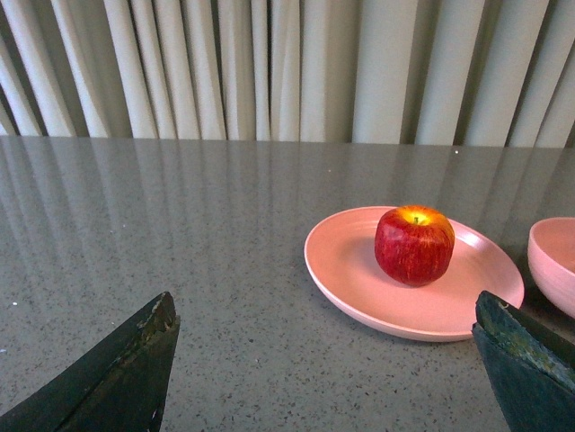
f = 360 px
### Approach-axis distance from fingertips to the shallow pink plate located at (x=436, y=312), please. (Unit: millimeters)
151 mm

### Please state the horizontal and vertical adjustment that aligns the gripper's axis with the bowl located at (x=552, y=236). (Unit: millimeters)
255 mm to the right, 120 mm down

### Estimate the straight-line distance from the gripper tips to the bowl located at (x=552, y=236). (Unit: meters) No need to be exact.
0.36 m

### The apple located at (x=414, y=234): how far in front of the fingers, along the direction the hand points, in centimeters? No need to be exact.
18 cm

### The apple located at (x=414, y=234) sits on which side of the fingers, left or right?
Right

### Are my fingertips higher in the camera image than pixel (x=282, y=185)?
No

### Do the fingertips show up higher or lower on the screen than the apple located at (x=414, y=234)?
Lower

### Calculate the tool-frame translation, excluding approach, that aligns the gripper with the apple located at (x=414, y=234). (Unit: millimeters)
99 mm to the right, 92 mm down

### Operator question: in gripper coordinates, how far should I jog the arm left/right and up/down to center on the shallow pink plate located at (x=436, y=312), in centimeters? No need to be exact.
12 cm to the right, 15 cm down

